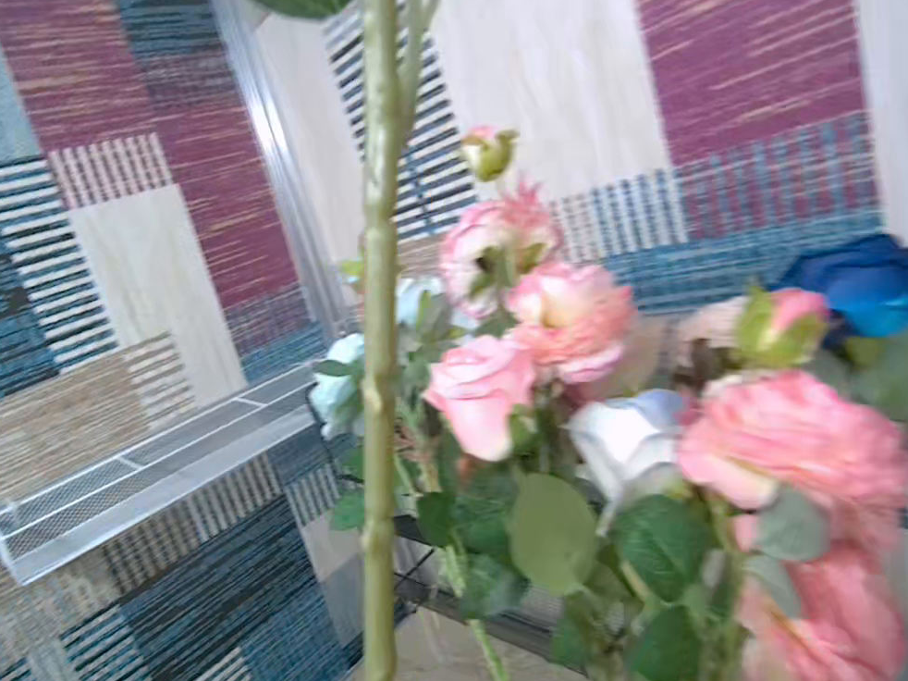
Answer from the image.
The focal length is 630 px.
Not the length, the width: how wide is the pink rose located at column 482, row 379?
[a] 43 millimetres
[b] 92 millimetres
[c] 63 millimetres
a
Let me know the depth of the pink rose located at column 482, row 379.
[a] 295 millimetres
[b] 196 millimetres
a
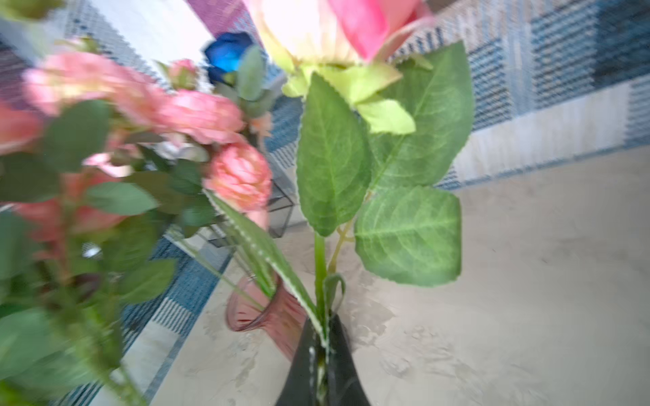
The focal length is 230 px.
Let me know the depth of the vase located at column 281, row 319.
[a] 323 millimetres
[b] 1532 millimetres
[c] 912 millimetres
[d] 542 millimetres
a
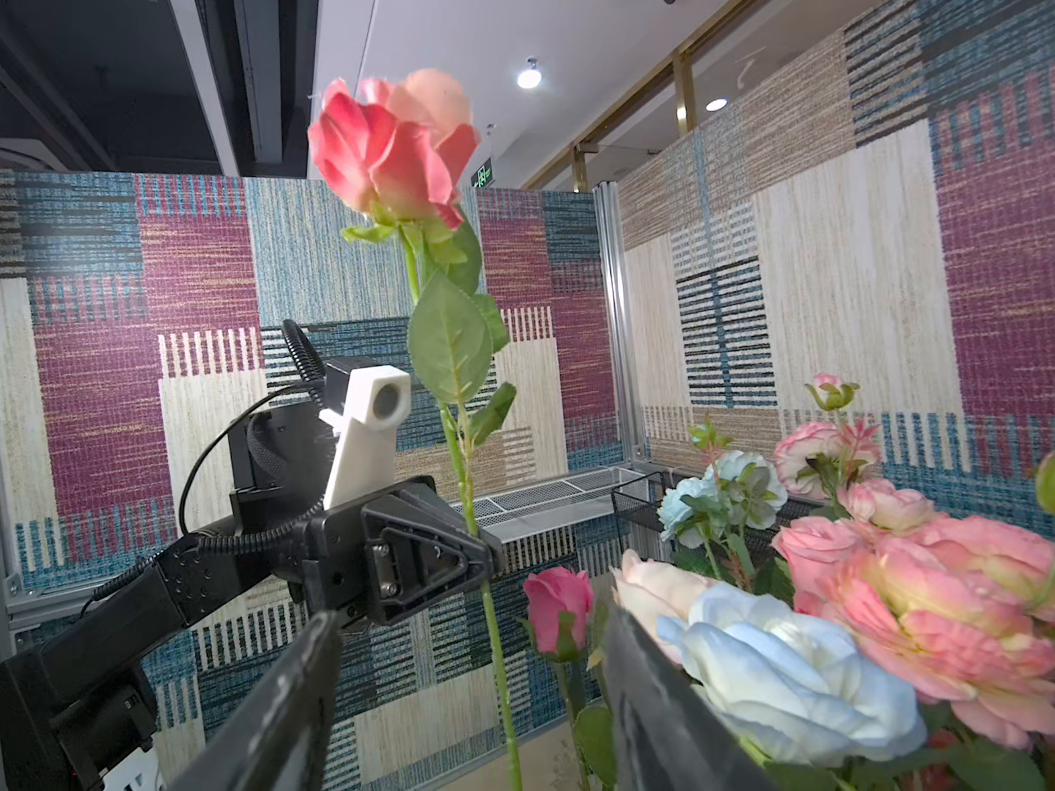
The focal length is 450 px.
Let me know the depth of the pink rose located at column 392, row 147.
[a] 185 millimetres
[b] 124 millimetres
a
